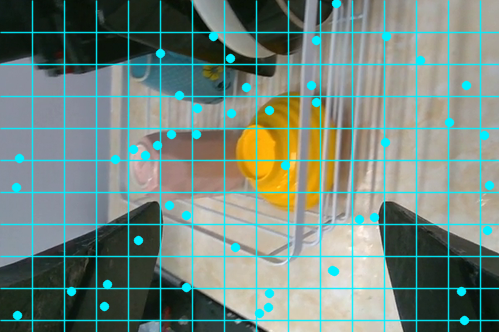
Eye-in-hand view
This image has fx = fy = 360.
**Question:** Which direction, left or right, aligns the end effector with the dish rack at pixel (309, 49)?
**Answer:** right

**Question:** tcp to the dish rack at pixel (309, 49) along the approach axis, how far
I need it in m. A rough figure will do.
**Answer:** 0.15

